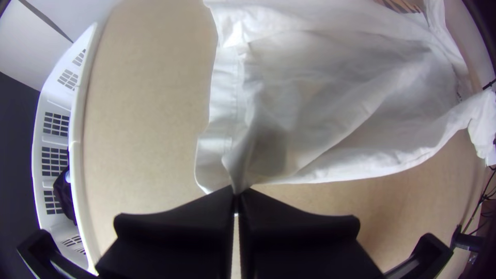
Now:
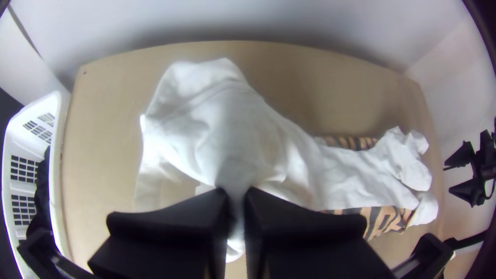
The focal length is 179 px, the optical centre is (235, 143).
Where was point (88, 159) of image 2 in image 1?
[118, 40]
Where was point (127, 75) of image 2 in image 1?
out of view
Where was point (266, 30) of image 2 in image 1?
out of view
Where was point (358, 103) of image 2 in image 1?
out of view
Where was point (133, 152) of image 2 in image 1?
[158, 16]
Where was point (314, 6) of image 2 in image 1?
out of view
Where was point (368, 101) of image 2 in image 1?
out of view
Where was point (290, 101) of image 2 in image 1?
out of view
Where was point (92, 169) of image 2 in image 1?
[122, 43]
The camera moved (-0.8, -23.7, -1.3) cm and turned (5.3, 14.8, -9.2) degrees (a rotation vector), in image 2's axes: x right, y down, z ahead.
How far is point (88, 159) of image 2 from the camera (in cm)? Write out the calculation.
In image 1: (118, 40)
Lens distortion: too large to triangulate
Depth ≈ 21.2 cm
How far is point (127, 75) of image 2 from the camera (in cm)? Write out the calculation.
In image 1: out of view, so can't triangulate
Depth ≈ 25.8 cm
